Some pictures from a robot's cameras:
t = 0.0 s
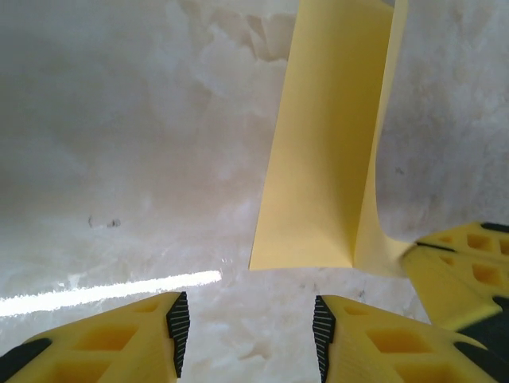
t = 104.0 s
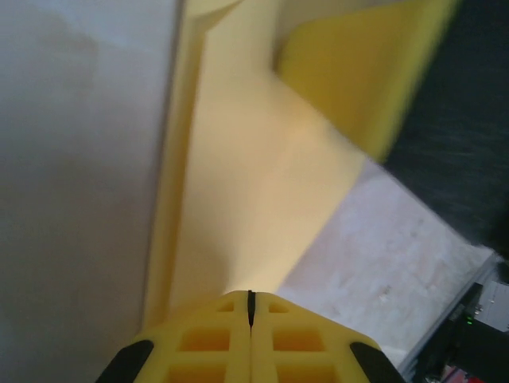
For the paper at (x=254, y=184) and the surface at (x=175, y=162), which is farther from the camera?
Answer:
the paper at (x=254, y=184)
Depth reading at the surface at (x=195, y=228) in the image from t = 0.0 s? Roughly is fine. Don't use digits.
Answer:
one hundred sixty-two millimetres
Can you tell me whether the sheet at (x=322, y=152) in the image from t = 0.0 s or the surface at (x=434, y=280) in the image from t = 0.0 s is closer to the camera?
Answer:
the surface at (x=434, y=280) in the image from t = 0.0 s
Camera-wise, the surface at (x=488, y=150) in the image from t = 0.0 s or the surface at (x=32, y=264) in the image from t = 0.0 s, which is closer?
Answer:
the surface at (x=32, y=264) in the image from t = 0.0 s
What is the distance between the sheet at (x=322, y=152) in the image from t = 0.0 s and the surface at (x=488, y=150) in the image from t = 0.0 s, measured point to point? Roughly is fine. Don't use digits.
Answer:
three hundred one millimetres
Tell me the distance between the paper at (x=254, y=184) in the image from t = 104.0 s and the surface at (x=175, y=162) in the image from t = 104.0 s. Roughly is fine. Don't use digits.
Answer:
twenty-nine millimetres
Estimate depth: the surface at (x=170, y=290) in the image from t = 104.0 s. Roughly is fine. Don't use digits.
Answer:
eighty-nine millimetres
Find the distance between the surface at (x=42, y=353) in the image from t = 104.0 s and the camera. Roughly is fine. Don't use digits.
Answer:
seventy millimetres
